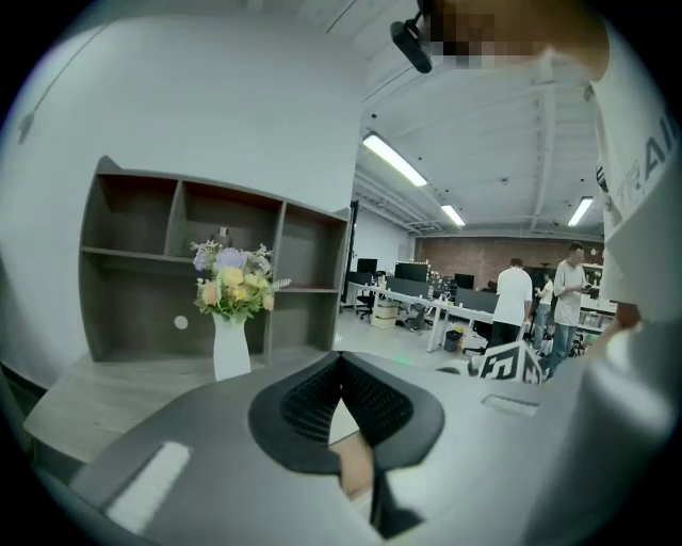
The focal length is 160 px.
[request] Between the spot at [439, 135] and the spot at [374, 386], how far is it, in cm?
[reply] around 258.8 centimeters
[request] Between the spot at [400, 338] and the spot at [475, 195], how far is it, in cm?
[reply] around 319.8 centimeters
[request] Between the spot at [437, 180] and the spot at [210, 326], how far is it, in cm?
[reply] around 355.8 centimeters
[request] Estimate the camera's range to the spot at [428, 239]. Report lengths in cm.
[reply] around 484.3 centimeters
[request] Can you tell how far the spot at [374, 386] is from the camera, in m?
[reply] around 0.072 meters
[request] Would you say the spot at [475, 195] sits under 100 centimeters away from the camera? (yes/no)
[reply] no
